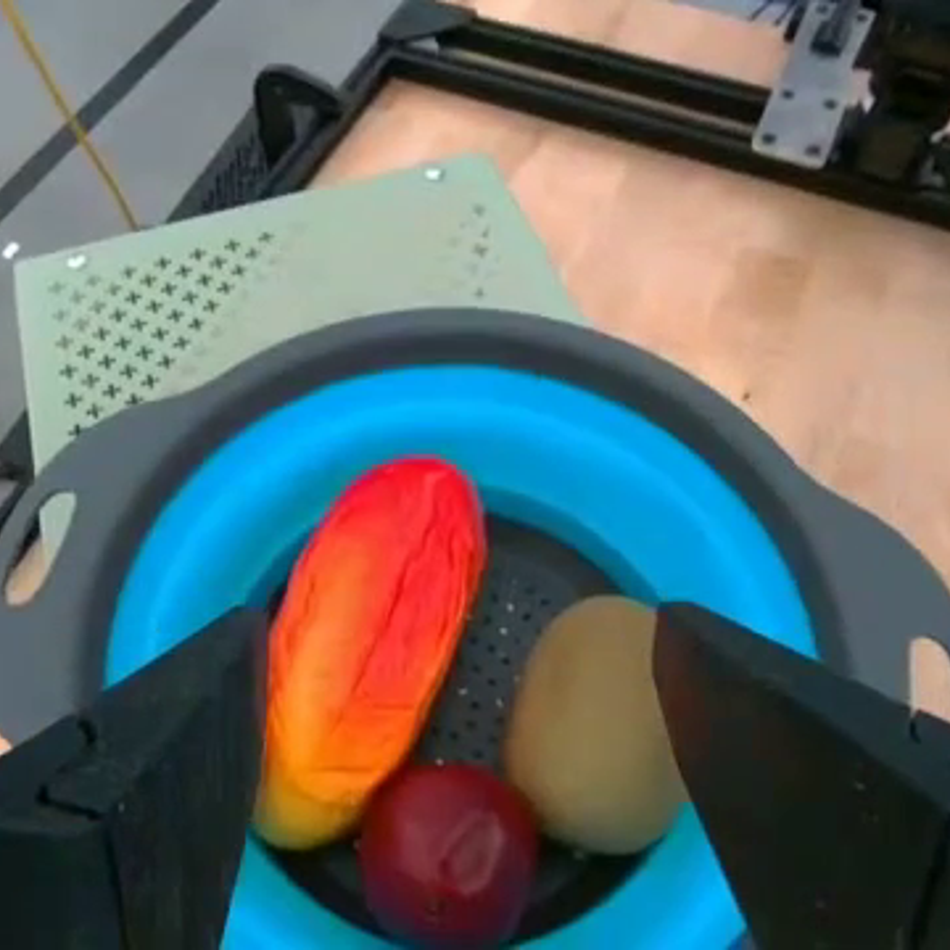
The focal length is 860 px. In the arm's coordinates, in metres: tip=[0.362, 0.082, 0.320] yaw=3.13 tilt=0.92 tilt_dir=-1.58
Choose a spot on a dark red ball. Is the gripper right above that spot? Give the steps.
Dark red ball: at (447, 843)
Going straight down, the gripper lands at: (428, 828)
Error right in the picture ≈ 0.004 m
Error up in the picture ≈ -0.003 m
Picture right, in the arm's axes = (cos(yaw), sin(yaw)) = (cos(3.13), sin(3.13)) = (-1.000, 0.012)
Picture up, in the arm's axes = (-sin(yaw), cos(yaw)) = (-0.012, -1.000)
Move = error right · picture right + error up · picture up = 0.004 · (-1.000, 0.012) + (-0.003) · (-0.012, -1.000) = (-0.004, 0.003) m
New position = tip + move = (0.362, 0.082) + (-0.004, 0.003) = (0.358, 0.085) m
Length of the move = √((-0.004)² + 0.003²) = 0.005 m
Lined up (within 0.02 m)? 0.005 < 0.02, so yes
